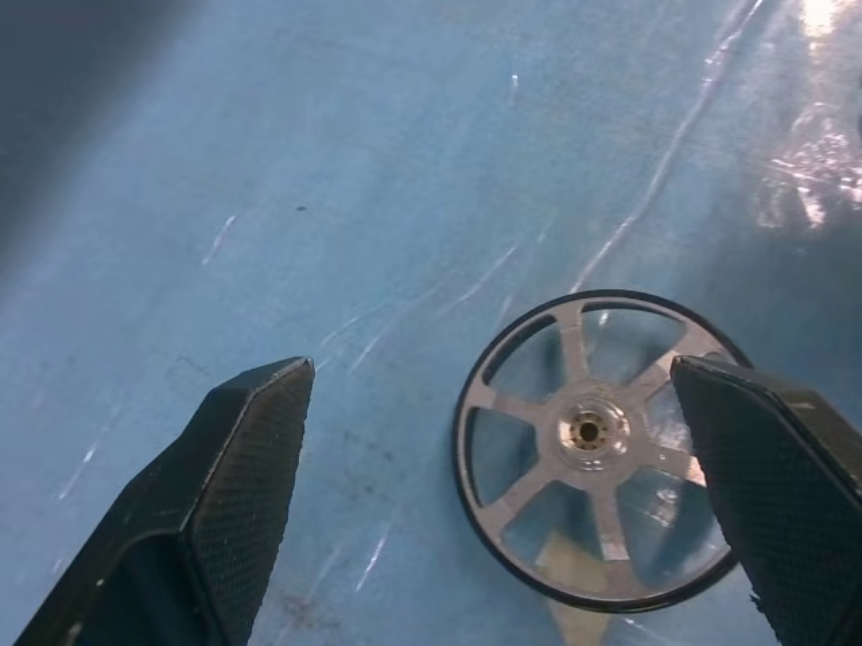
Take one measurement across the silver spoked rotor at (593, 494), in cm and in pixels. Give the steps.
Real size ≈ 9.5 cm
Edges: (586, 607), (607, 291)
Size in the image = sqrt((607 - 586)^2 + (607 - 291)^2) = 317 px
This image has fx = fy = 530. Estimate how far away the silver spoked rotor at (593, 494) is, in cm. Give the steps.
Depth = focal length * real size / size in the image = 530 * 9.5 / 317 = 15.9 cm
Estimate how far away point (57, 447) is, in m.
0.216
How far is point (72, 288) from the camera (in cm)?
23.9
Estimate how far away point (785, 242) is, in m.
0.170
